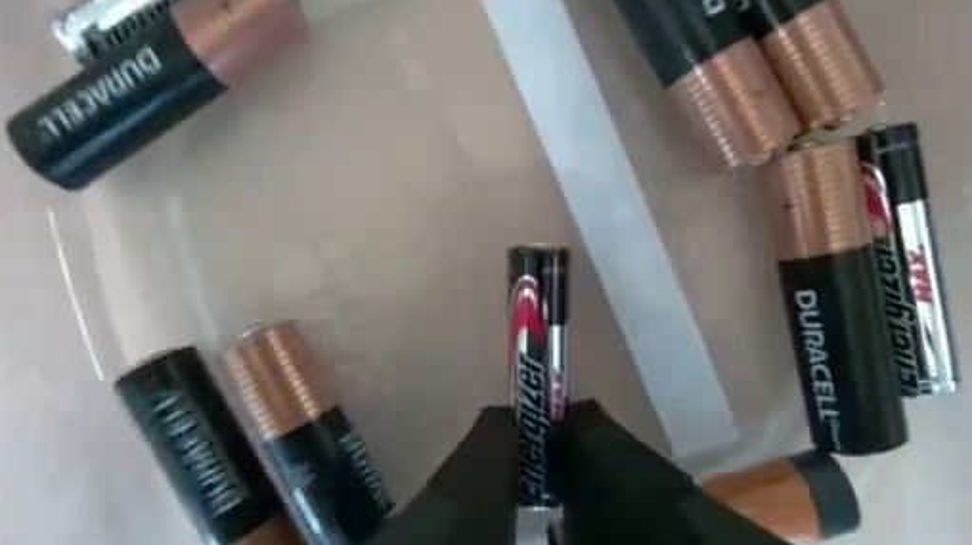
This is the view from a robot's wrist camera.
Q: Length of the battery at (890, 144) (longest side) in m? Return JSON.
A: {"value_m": 0.040}
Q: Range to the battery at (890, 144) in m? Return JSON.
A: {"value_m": 0.087}
